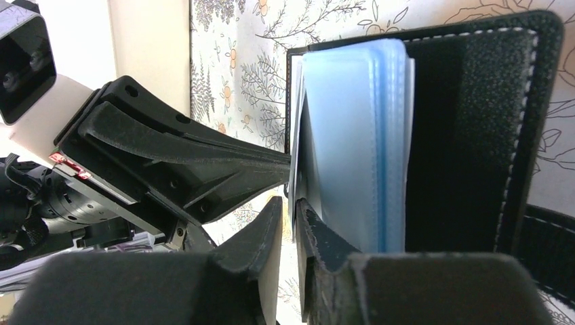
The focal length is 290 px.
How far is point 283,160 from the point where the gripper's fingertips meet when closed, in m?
0.046

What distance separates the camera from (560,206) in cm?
9.4

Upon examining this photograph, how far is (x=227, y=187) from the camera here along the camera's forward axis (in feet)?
0.654

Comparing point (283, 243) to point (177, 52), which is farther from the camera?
point (177, 52)

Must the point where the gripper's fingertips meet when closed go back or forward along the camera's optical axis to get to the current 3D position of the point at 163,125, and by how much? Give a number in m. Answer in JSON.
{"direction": "forward", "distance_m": 0.027}

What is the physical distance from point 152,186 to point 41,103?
0.229ft

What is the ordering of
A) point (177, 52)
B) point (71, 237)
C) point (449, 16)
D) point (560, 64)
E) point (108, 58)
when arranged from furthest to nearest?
point (177, 52)
point (108, 58)
point (71, 237)
point (449, 16)
point (560, 64)

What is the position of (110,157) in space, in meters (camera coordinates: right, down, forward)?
(-0.098, -0.005, 0.158)

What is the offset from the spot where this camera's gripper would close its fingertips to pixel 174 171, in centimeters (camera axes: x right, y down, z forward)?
(-7.4, -1.5, 3.9)

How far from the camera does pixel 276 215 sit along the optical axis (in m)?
0.113

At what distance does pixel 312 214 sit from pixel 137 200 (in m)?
0.114

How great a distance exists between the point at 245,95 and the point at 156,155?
10.9cm

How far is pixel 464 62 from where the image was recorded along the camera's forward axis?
0.096 metres

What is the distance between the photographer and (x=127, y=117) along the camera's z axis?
16.2 centimetres

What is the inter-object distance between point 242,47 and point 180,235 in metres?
0.155

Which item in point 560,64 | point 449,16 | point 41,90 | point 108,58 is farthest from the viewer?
point 108,58

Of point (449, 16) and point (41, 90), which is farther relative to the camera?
point (41, 90)

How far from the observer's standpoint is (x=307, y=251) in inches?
3.19

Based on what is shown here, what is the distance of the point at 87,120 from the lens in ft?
0.488

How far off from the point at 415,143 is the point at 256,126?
6.00 inches

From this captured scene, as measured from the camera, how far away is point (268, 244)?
86 mm

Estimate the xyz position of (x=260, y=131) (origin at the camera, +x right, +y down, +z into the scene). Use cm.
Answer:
(-2.5, -2.9, 24.0)

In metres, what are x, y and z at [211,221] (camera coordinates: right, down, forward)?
(-0.055, 0.039, 0.205)

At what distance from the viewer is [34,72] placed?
0.146m

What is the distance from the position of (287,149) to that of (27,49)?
0.150 metres

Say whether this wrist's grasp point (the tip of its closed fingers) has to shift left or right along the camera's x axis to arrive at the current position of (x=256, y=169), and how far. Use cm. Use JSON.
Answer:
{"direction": "left", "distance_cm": 2.1}
